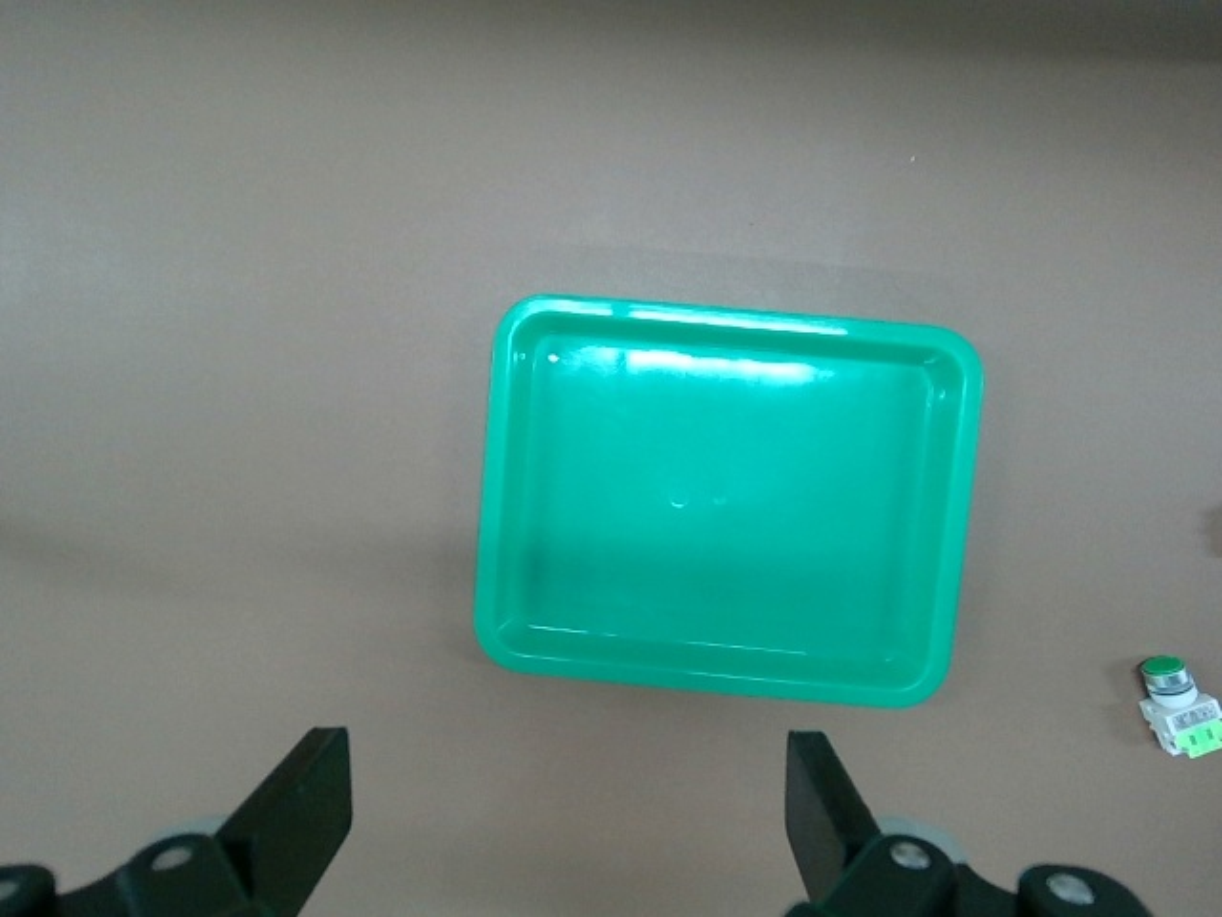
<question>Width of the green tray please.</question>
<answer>33.0 cm</answer>
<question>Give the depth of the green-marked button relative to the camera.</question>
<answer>51.0 cm</answer>
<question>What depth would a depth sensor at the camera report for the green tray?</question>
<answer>50.1 cm</answer>
